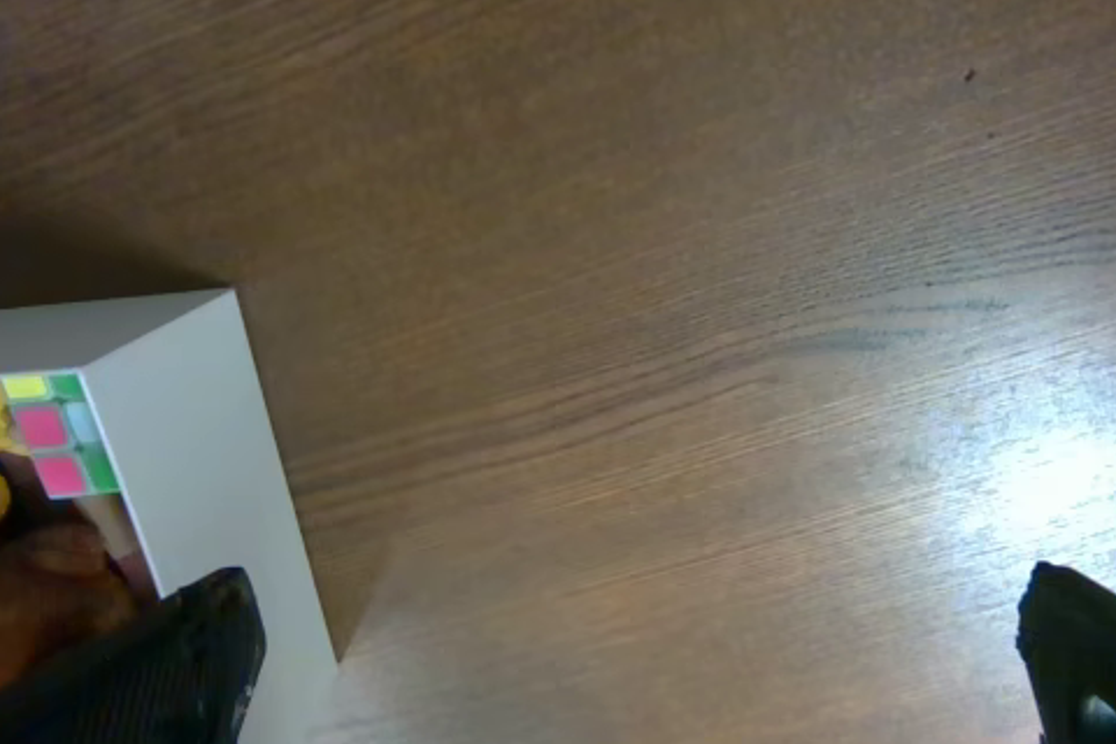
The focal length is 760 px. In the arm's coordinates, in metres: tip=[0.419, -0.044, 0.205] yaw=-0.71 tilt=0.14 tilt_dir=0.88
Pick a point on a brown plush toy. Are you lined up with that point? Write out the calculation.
Brown plush toy: at (43, 596)
Spot straight below the gripper: (627, 266)
Gap right in the image ~ -0.232 m
Gap up in the image ~ -0.126 m
Image right, in the arm's axes = (cos(yaw), sin(yaw)) = (cos(-0.71), sin(-0.71)) = (0.758, -0.652)
Image up, in the arm's axes = (-sin(yaw), cos(yaw)) = (0.652, 0.758)
Move = gap right * image right + gap up * image up = -0.232 * (0.758, -0.652) + (-0.126) * (0.652, 0.758) = (-0.258, 0.056) m
Goal = tip + move = (0.419, -0.044) + (-0.258, 0.056) = (0.161, 0.012) m
Length of the move = sqrt((-0.258)**2 + 0.056**2) = 0.264 m
Lined up (within 0.02 m)? 0.264 >= 0.02, so no
